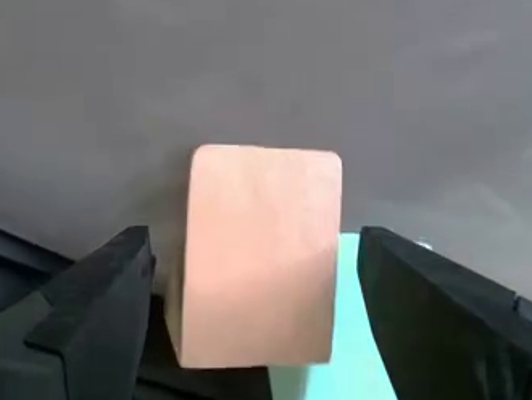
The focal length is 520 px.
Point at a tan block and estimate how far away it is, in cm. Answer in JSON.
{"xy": [249, 297], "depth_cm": 9.8}
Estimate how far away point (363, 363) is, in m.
0.112
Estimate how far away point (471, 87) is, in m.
0.097
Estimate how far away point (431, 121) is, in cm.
10.3
